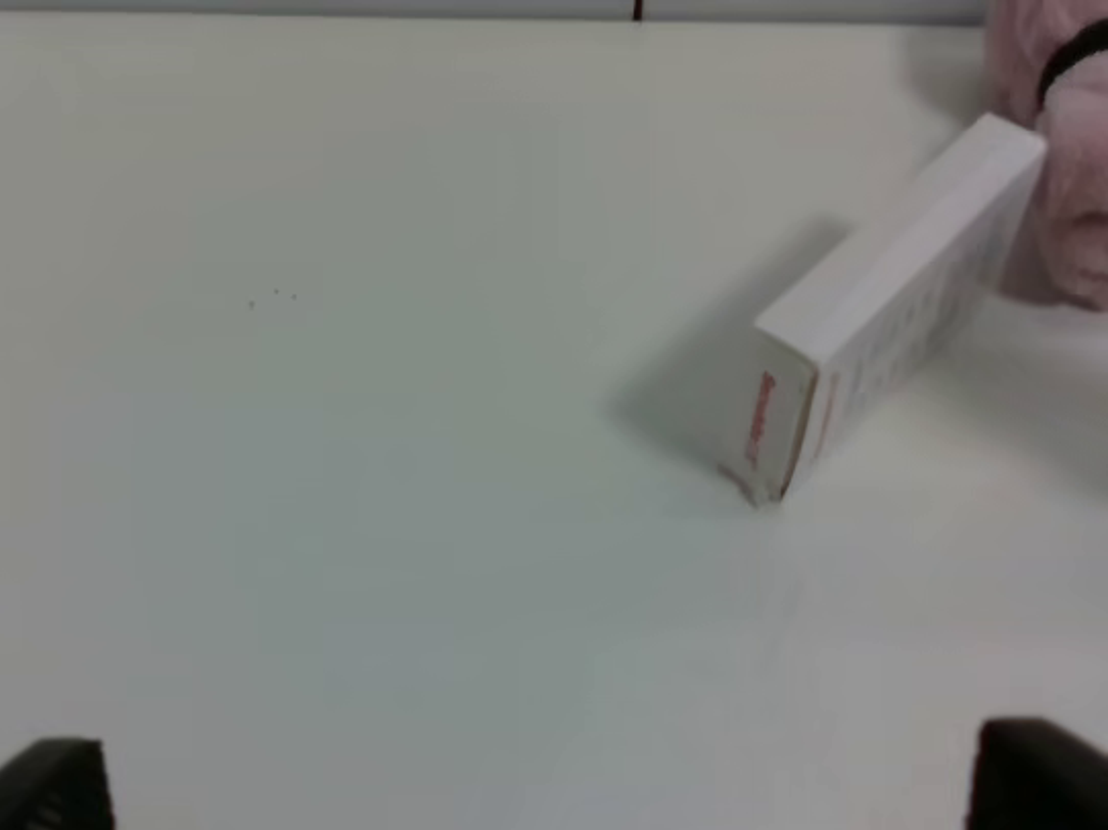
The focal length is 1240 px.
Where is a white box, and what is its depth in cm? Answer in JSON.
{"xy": [896, 291], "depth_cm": 44.1}
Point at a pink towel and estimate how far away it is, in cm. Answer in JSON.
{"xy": [1078, 234], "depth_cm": 49.1}
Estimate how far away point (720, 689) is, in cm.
42.3
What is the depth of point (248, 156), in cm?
61.7
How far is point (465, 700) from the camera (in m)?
0.421
